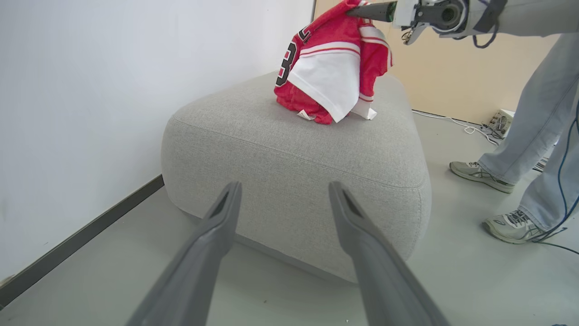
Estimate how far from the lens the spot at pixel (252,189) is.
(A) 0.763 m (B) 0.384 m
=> B
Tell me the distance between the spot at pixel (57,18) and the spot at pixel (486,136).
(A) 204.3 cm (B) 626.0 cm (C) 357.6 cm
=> A
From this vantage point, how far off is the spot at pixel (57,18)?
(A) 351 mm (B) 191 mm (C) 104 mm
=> A
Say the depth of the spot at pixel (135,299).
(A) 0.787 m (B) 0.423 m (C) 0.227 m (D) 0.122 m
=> B
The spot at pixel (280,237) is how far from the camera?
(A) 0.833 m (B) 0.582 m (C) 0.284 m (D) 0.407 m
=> D
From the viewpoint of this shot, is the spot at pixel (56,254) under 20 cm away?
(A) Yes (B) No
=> B
